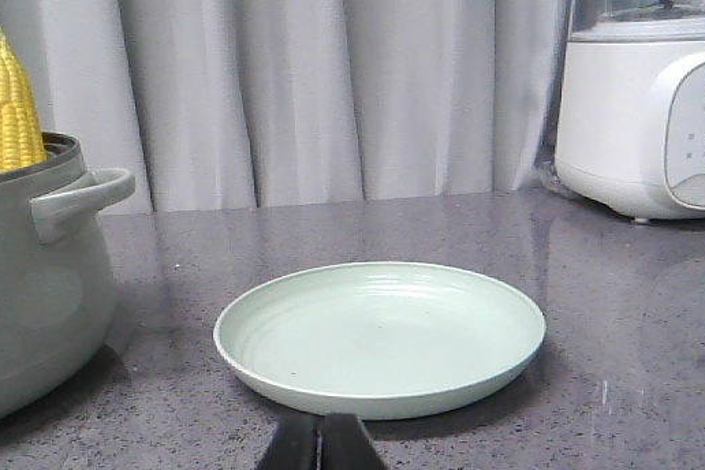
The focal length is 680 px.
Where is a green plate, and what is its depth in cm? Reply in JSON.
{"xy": [380, 332], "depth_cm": 44.4}
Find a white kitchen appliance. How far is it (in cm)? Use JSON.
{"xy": [663, 105], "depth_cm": 58.3}
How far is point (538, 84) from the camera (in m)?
0.77
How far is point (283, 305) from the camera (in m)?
0.47
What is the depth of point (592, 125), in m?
0.66
